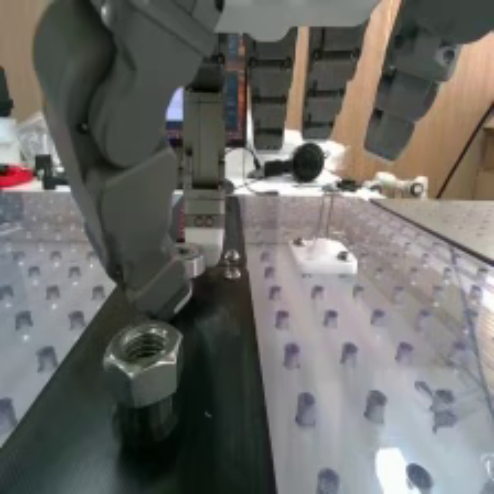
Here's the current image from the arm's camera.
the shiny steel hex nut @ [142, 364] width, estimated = 2 cm
